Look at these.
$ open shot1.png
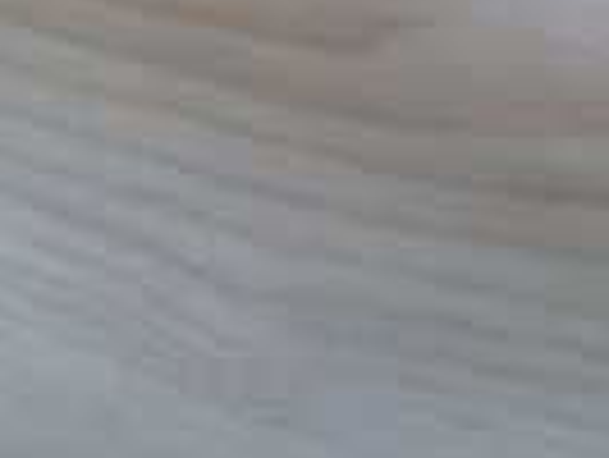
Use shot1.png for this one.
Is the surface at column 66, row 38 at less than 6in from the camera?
nope

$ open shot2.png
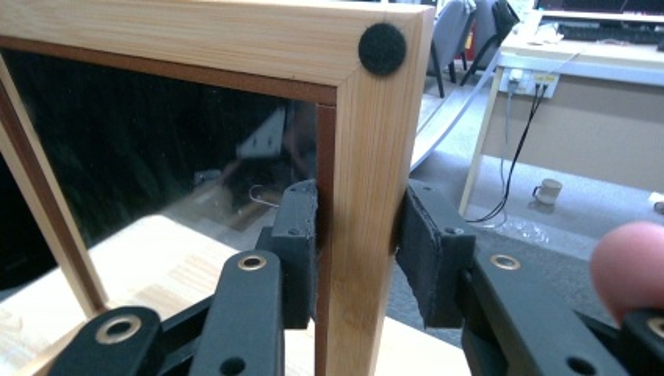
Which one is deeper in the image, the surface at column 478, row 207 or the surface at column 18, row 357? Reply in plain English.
Probably the surface at column 478, row 207.

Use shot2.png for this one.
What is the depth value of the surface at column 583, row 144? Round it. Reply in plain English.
About 47in from the camera.

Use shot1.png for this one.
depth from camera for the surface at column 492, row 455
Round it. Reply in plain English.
About 6in from the camera.

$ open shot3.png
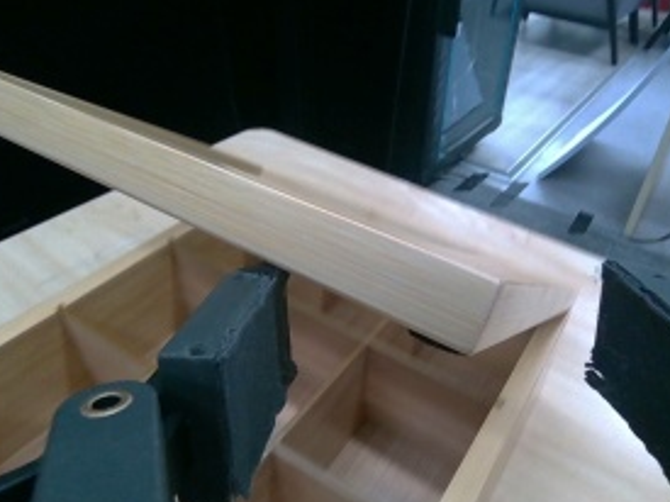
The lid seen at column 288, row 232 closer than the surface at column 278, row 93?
yep

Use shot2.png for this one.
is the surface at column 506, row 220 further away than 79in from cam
nope

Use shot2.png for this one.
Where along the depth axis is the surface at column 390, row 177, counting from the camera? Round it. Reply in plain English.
I'd say 3in.

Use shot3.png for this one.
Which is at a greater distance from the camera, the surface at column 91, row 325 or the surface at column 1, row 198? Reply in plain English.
The surface at column 1, row 198, it's more distant.

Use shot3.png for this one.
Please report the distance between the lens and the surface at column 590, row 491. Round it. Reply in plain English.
It's about 11in away.

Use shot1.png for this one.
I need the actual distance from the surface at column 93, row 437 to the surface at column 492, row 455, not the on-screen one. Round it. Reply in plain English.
2in

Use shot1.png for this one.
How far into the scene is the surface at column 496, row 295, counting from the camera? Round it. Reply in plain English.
7in.

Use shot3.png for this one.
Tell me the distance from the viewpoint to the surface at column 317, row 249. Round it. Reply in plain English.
I'd say 3in.

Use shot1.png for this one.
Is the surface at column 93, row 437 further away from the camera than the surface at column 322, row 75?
nope

